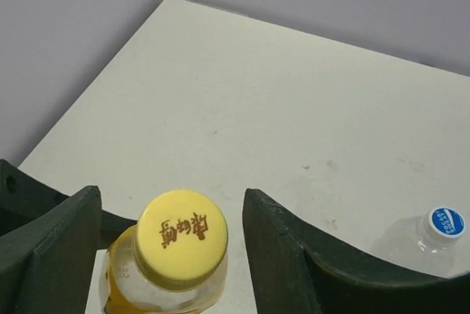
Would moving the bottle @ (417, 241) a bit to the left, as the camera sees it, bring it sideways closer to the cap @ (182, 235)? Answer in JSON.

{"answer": "yes"}

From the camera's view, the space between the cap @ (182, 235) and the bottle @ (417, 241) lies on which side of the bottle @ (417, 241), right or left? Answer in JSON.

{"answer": "left"}

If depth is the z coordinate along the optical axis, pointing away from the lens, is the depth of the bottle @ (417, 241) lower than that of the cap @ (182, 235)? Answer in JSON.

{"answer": "no"}

